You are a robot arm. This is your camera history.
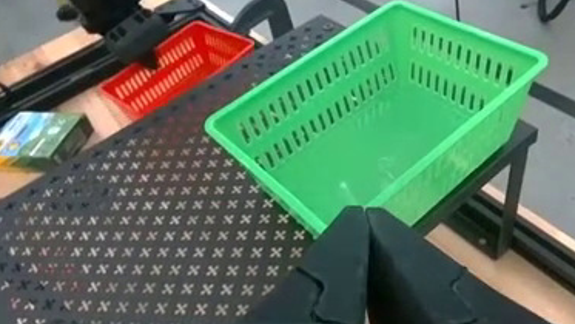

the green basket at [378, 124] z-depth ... 32.0cm
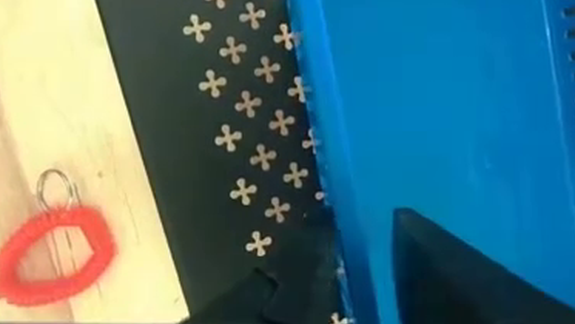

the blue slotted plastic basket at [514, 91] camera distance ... 15.6cm
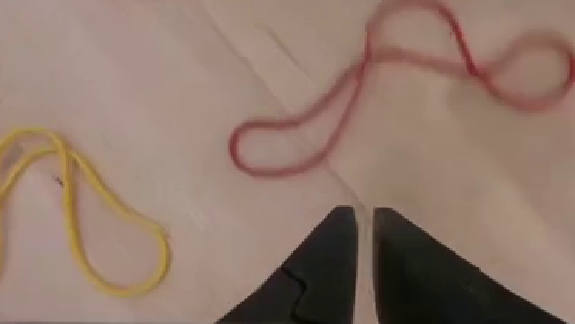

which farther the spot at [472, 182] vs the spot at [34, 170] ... the spot at [34, 170]
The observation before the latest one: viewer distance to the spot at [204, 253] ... 14.4cm
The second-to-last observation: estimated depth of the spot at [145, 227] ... 27.4cm
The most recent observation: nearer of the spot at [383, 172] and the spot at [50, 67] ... the spot at [383, 172]
